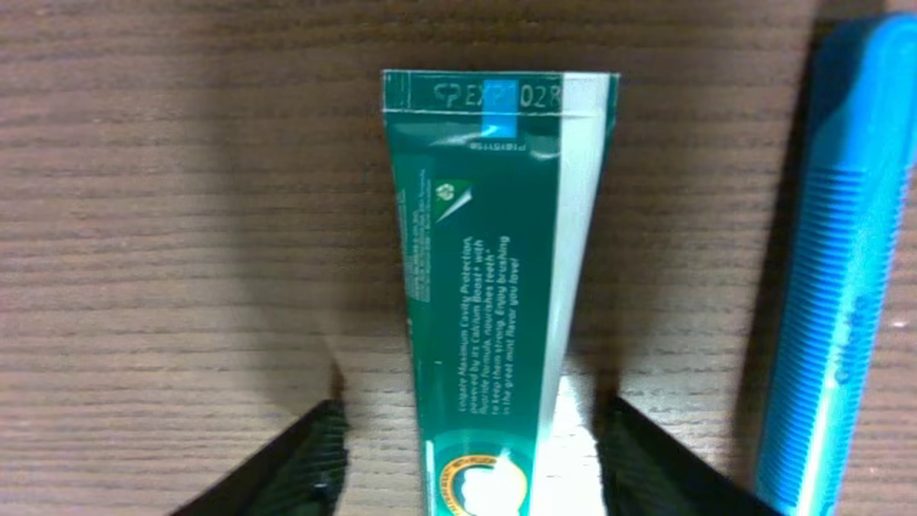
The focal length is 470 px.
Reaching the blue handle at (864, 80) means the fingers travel 5.5 cm right, 6.6 cm up and 0.5 cm back.
